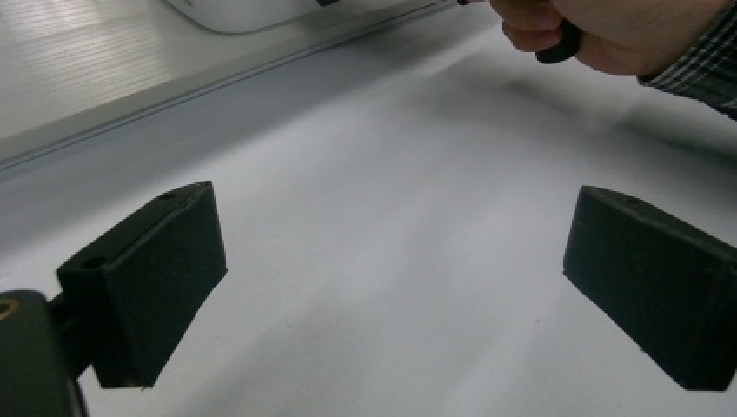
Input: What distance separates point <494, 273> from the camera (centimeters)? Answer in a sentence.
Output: Point <494, 273> is at a depth of 16.0cm.
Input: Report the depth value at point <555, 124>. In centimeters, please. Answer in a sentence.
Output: The camera is separated from point <555, 124> by 23.4cm.
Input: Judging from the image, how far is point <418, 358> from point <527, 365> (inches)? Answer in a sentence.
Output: Between point <418, 358> and point <527, 365>, the distance is 1.6in.
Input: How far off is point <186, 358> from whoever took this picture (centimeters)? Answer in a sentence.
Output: The z-distance from the camera to point <186, 358> is 12.3cm.
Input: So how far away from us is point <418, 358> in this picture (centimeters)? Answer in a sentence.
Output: From the viewpoint of this photo, point <418, 358> is 13.4cm away.
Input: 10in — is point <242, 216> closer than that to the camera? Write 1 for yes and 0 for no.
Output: 1
